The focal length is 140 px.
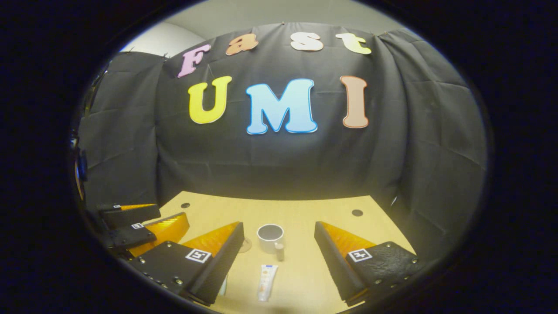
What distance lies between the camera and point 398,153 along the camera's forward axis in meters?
0.56

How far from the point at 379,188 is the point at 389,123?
40.0 centimetres

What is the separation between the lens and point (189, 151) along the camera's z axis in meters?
0.81

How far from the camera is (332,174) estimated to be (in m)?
0.66

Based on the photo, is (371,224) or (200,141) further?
(200,141)

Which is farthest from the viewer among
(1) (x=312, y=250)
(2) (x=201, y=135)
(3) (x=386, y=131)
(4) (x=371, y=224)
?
(2) (x=201, y=135)

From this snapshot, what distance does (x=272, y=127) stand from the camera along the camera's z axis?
25.69 inches

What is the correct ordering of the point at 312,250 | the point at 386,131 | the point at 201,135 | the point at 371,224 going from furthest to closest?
the point at 201,135 > the point at 386,131 > the point at 371,224 > the point at 312,250

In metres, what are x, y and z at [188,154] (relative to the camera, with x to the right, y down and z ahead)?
(-0.572, -0.121, 0.816)

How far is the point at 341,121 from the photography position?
22.45 inches

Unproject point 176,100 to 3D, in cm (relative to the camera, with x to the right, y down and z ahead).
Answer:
(-70.1, -57.1, 72.2)

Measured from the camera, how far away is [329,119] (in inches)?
22.58

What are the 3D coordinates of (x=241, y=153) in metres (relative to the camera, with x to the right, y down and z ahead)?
(-0.173, -0.104, 0.726)

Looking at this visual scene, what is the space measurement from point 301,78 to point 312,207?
686 mm

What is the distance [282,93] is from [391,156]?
0.67 metres

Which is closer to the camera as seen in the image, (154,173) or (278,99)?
(278,99)

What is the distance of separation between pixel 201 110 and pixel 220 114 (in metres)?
0.15

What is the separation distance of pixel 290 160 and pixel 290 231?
1.197ft

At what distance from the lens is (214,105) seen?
68.2 centimetres

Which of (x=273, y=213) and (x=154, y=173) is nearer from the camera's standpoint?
(x=273, y=213)

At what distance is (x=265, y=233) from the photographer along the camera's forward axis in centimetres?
36.6

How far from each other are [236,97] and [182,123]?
0.44 metres

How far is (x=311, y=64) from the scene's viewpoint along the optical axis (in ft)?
1.67
